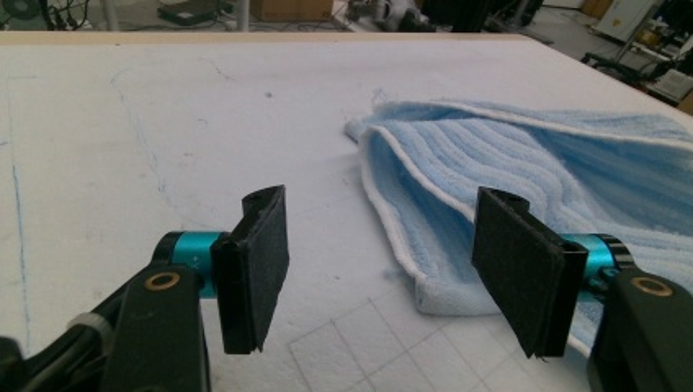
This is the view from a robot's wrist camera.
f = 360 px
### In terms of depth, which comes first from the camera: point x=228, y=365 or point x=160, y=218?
Point x=228, y=365

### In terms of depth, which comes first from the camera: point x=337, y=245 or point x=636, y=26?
Point x=337, y=245

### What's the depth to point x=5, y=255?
~5.2 inches

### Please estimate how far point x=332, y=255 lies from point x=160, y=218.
~3.1 inches

